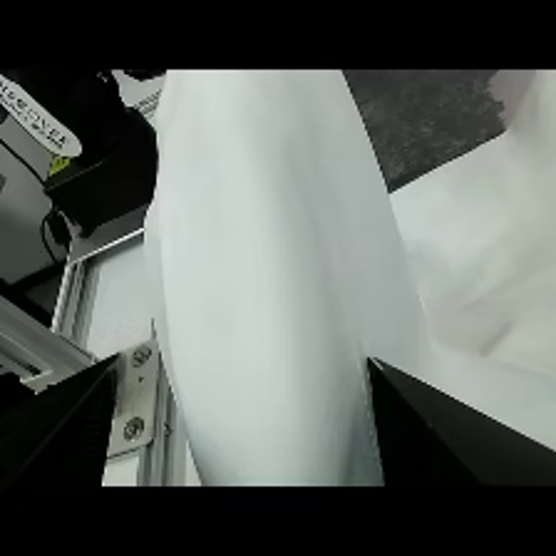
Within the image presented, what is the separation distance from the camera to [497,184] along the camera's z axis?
0.500 metres

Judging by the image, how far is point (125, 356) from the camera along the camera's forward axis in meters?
0.552

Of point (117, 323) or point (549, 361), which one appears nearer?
point (549, 361)

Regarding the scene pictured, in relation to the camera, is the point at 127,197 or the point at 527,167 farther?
the point at 127,197

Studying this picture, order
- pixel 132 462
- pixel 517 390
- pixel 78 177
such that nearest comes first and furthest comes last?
pixel 517 390 → pixel 132 462 → pixel 78 177

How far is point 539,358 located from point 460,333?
5.8cm

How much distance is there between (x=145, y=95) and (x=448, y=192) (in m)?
0.695

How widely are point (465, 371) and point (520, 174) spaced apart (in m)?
0.220

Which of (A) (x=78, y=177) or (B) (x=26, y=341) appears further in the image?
(A) (x=78, y=177)

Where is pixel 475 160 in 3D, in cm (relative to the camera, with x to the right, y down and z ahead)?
(22.1, -13.7, 53.6)

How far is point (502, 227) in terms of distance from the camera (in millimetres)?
467

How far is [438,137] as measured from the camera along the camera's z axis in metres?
0.603

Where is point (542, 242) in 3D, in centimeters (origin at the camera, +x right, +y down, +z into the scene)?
(22.5, -4.7, 42.5)

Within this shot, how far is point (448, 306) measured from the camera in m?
0.431

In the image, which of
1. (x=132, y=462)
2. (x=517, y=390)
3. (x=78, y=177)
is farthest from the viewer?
(x=78, y=177)

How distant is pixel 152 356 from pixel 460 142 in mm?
379

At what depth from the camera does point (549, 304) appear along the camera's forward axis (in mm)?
361

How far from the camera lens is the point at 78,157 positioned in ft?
2.215

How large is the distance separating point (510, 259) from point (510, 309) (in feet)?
0.259

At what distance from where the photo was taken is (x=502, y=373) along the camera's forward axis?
1.143 ft

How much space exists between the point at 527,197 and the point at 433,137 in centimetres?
16.9

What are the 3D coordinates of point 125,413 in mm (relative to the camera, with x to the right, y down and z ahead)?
(-103, 95, 500)

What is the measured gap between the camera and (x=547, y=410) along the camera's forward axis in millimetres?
322
